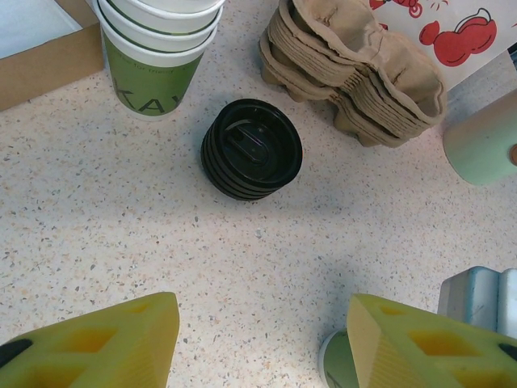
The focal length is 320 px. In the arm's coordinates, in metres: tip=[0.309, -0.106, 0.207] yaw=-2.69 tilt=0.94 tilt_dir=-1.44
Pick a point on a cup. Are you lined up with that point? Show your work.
Cup: at (151, 80)
Spot straight below the gripper: (169, 319)
Gap right in the image: about -0.045 m
Gap up in the image: about 0.172 m
Image right, in the arm's axes = (cos(yaw), sin(yaw)) = (cos(-2.69), sin(-2.69)) = (-0.900, -0.436)
Image up, in the arm's axes = (-sin(yaw), cos(yaw)) = (0.436, -0.900)
Move = gap right * image right + gap up * image up = -0.045 * (-0.900, -0.436) + 0.172 * (0.436, -0.900) = (0.115, -0.135) m
New position = tip + move = (0.309, -0.106) + (0.115, -0.135) = (0.424, -0.241) m
Distance to move = sqrt(0.115^2 + (-0.135)^2) = 0.177 m
Lined up (within 0.02 m)? 0.177 >= 0.02, so no
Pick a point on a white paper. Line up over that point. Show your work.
White paper: at (31, 23)
Spot straight below the gripper: (169, 319)
Gap right in the image: about -0.156 m
Gap up in the image: about 0.245 m
Image right, in the arm's axes = (cos(yaw), sin(yaw)) = (cos(-2.69), sin(-2.69)) = (-0.900, -0.436)
Image up, in the arm's axes = (-sin(yaw), cos(yaw)) = (0.436, -0.900)
Move = gap right * image right + gap up * image up = -0.156 * (-0.900, -0.436) + 0.245 * (0.436, -0.900) = (0.247, -0.152) m
New position = tip + move = (0.309, -0.106) + (0.247, -0.152) = (0.556, -0.258) m
Distance to move = sqrt(0.247^2 + (-0.152)^2) = 0.290 m
Lined up before the move (within 0.02 m)? 0.290 >= 0.02, so no
